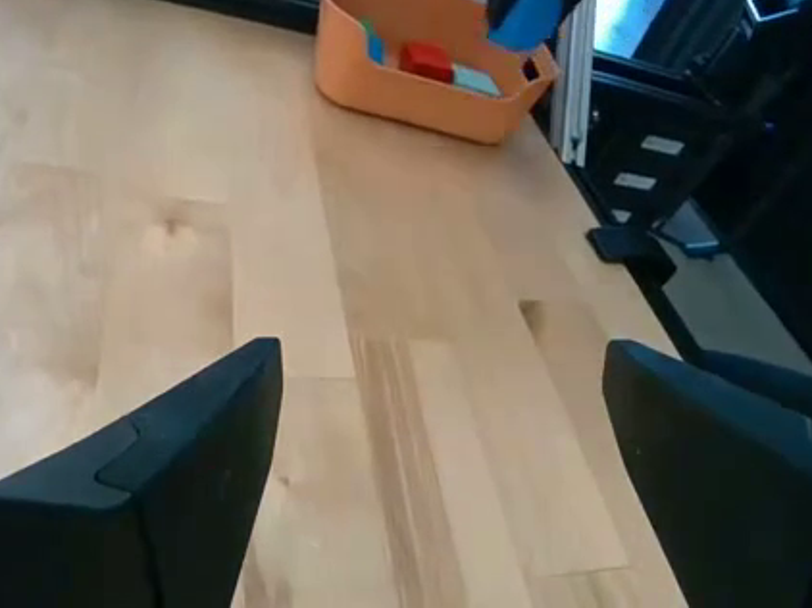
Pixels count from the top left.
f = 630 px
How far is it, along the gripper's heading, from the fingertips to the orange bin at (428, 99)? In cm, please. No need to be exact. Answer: 31
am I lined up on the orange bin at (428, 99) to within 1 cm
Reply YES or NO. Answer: NO
